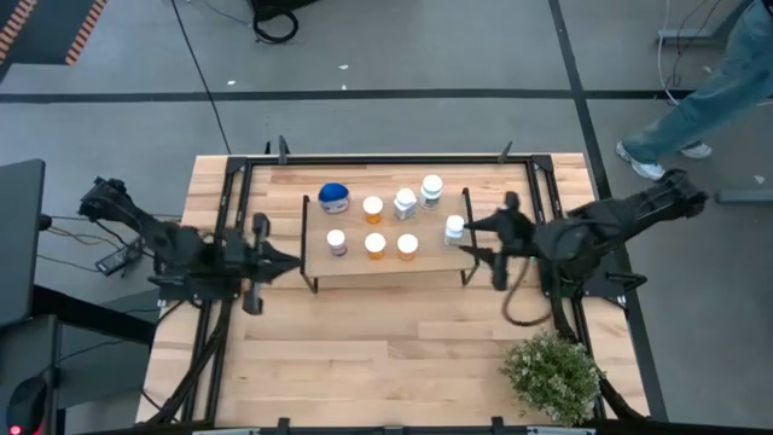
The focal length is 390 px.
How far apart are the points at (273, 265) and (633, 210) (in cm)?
61.9
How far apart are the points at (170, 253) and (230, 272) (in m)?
0.099
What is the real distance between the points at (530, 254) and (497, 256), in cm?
5.8
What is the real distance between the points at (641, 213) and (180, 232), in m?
0.757
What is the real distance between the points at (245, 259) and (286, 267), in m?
0.072
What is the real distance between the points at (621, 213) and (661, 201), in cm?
8.7
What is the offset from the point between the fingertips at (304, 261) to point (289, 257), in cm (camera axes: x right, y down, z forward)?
-2.7, -0.7, -0.7
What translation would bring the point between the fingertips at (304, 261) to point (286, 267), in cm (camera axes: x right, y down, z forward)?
-3.0, 0.9, -1.2
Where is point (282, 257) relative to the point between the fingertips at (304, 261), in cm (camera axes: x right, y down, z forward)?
-4.0, -0.7, -0.8
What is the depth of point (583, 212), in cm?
63.1
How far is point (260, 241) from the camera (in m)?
0.711
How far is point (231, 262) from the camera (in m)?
0.621
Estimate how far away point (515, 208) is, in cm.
70.1
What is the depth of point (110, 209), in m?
0.723
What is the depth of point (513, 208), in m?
0.702
